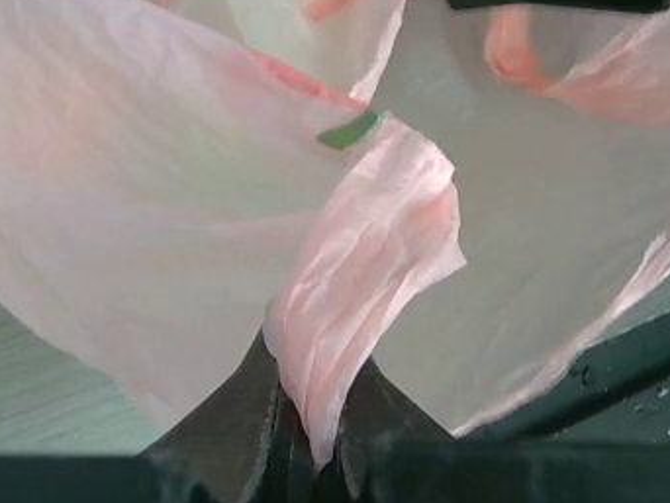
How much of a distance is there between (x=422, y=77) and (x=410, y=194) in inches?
10.90

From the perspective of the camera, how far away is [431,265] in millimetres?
116

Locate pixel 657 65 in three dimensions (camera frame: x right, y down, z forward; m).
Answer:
(0.127, -0.073, 0.301)

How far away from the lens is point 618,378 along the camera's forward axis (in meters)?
0.531

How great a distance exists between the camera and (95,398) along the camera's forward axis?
0.370 meters

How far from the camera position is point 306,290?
0.354ft

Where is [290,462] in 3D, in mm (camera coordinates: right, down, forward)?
(-5, 22, 79)

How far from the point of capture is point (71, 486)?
0.108ft

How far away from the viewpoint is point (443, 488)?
1.30 inches

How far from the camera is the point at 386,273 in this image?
0.370 ft

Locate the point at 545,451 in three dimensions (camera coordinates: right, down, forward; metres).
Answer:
(0.009, 0.009, 0.034)

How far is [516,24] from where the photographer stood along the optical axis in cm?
34.1

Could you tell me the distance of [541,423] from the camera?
0.499 meters
